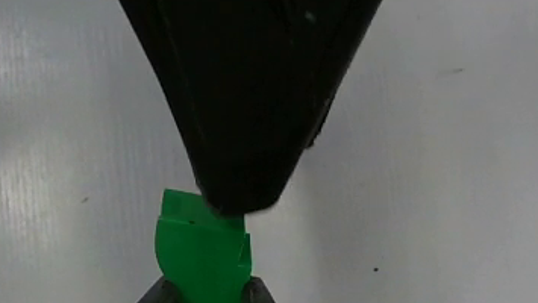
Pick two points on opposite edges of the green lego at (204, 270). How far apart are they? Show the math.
Real size: about 2.1 cm
Edges: (159, 263), (249, 278)
Size in the image = sqrt((249 - 159)^2 + (278 - 263)^2) = 91 px
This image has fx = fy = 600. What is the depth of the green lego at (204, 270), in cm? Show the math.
Distance = focal length * real size / size in the image = 600 * 2.1 / 91 = 13.8 cm
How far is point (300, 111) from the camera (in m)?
0.101
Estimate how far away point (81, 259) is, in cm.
31.8
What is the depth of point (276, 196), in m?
0.111
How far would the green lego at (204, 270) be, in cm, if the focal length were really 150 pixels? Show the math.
Distance = focal length * real size / size in the image = 150 * 2.1 / 91 = 3.5 cm
